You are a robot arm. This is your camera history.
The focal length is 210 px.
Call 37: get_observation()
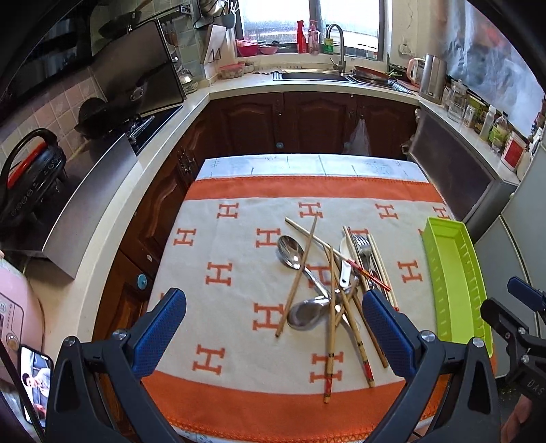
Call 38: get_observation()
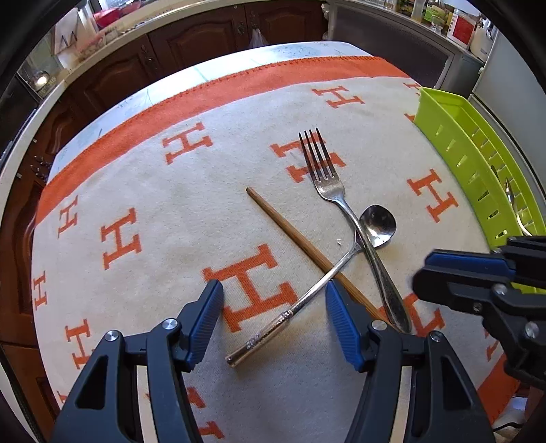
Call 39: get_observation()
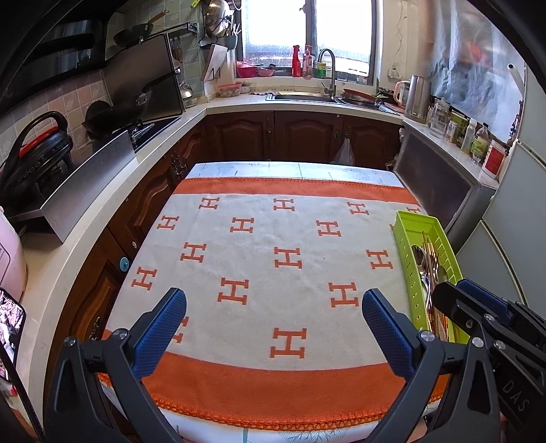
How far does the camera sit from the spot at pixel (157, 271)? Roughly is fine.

Around 13 in

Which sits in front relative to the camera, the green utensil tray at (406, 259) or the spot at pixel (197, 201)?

The green utensil tray at (406, 259)

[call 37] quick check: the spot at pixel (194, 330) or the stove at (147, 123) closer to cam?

The spot at pixel (194, 330)

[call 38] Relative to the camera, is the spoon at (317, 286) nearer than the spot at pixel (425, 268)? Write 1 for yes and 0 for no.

0

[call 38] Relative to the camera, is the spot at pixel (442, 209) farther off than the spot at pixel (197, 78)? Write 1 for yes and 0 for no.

0

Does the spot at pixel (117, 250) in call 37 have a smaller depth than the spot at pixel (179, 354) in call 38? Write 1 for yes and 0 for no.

0

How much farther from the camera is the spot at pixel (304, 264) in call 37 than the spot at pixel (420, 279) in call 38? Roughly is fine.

10 in

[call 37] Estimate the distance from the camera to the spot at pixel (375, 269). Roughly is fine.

Around 13 in

